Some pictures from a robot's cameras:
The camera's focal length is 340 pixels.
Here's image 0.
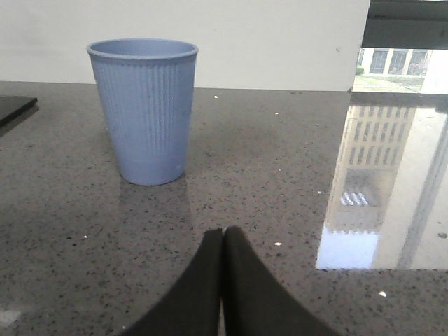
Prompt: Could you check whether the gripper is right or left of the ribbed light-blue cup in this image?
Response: right

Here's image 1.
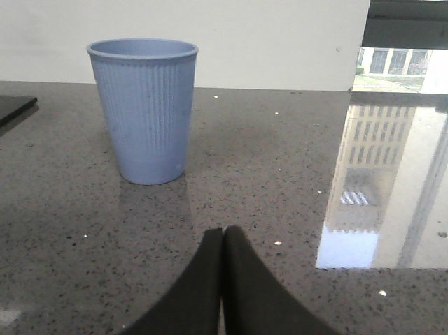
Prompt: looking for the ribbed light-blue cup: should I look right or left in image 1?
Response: left

